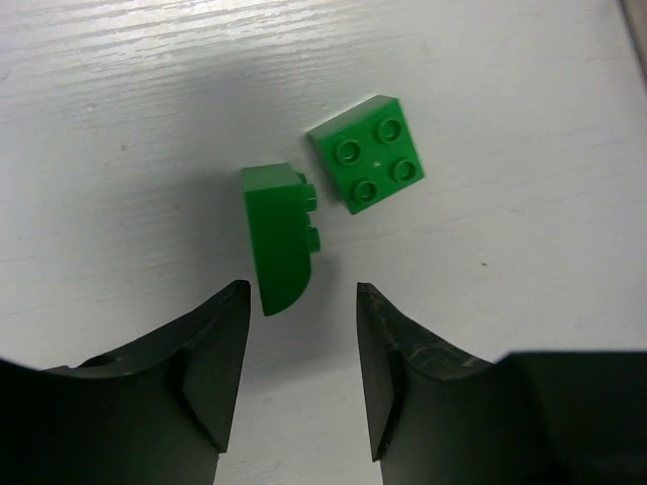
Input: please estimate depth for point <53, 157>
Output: Point <53, 157> sits about 13.7 centimetres away.
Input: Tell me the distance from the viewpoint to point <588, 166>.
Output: Maybe 18.6 centimetres.
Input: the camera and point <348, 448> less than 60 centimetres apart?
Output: Yes
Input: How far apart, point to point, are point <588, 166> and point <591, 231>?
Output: 3.7 centimetres
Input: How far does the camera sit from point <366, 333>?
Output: It's 11.6 centimetres away.
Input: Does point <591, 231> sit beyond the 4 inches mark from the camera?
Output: Yes
